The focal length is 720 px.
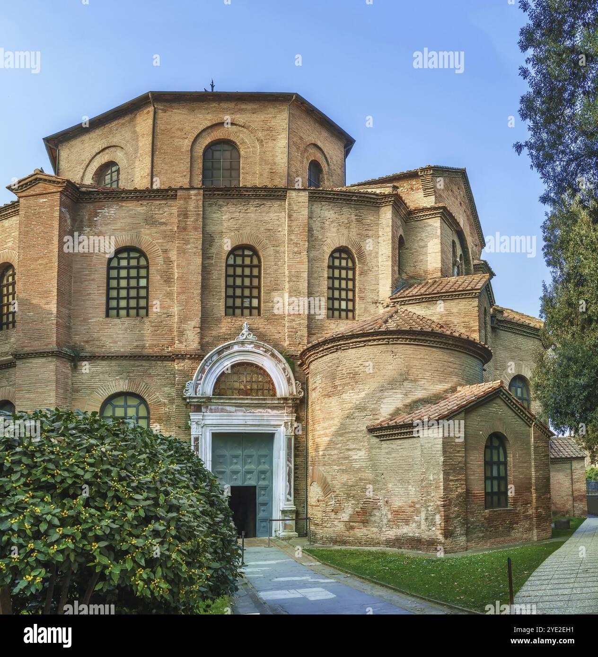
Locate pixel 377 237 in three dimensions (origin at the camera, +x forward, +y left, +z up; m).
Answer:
(23.56, -2.58, 2.99)

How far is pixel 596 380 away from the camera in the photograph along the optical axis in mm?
16938

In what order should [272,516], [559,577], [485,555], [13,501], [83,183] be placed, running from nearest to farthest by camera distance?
1. [13,501]
2. [559,577]
3. [485,555]
4. [272,516]
5. [83,183]

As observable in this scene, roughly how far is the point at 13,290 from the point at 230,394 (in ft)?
26.7

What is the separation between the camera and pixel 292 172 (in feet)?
81.8

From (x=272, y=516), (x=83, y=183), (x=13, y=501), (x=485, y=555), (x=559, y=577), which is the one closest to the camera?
(x=13, y=501)

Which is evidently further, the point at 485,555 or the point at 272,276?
the point at 272,276

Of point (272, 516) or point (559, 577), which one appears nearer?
point (559, 577)

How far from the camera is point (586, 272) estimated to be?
17.7 m

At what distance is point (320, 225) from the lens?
76.0 feet

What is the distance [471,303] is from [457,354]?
8.88 feet

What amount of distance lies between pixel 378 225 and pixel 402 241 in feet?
5.26

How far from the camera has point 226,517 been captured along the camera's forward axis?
440 inches

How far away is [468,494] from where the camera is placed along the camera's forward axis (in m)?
16.4

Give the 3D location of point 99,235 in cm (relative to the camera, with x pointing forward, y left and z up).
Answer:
(2298, 638, 297)

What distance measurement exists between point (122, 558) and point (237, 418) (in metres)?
13.7

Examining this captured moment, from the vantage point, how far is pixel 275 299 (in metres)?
22.6

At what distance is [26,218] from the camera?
22594mm

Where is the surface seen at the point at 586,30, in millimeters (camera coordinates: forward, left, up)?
(14875, -5952, 6178)

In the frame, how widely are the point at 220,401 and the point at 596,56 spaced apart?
13.2 m

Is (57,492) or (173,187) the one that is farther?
(173,187)

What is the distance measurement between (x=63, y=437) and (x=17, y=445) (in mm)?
509

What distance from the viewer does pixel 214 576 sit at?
9.42 m
